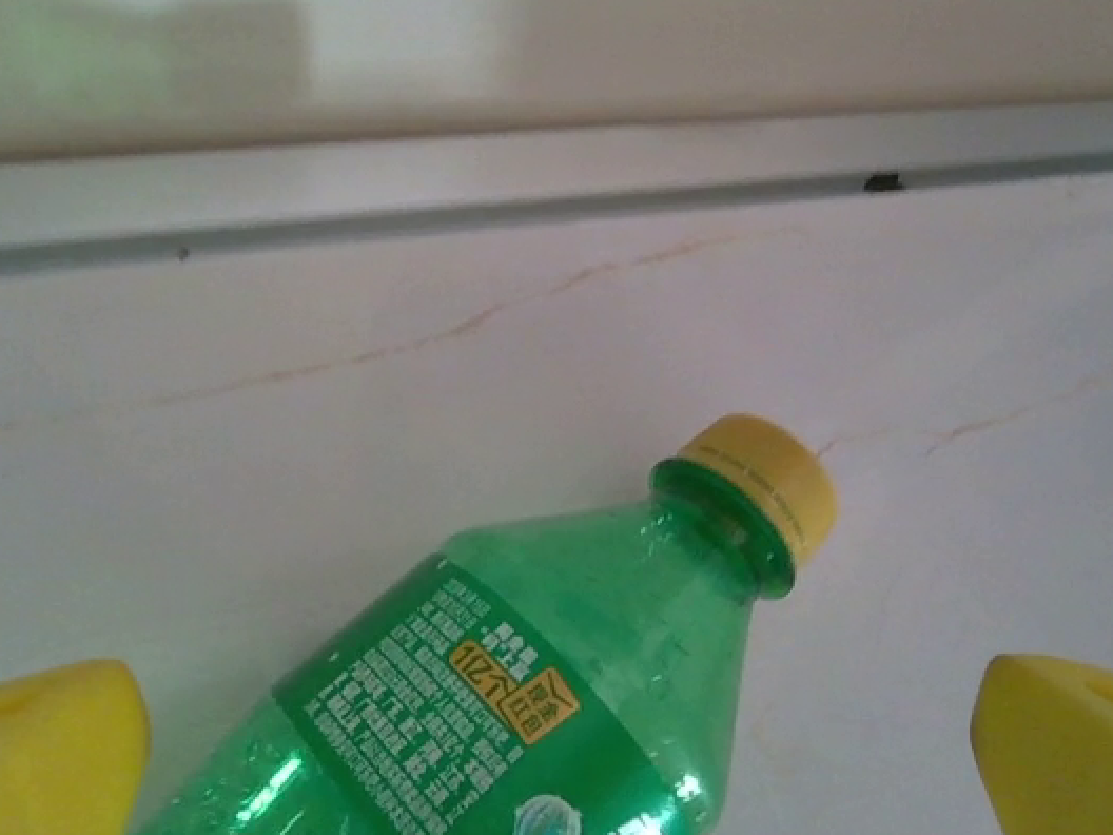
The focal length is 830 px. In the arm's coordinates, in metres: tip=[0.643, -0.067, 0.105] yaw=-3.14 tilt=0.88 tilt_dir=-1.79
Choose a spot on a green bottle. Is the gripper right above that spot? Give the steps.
Green bottle: at (511, 732)
Spot straight below the gripper: (527, 707)
Gap right in the picture ≈ -0.002 m
Gap up in the picture ≈ -0.003 m
Picture right, in the arm's axes = (cos(yaw), sin(yaw)) = (cos(-3.14), sin(-3.14)) = (-1.000, -0.002)
Picture up, in the arm's axes = (-sin(yaw), cos(yaw)) = (0.002, -1.000)
Move = gap right × picture right + gap up × picture up = -0.002 × (-1.000, -0.002) + (-0.003) × (0.002, -1.000) = (0.002, 0.003) m
New position = tip + move = (0.643, -0.067) + (0.002, 0.003) = (0.645, -0.064) m
Distance to move = √(0.002² + 0.003²) = 0.004 m
Lined up (within 0.02 m)? 0.004 < 0.02, so yes
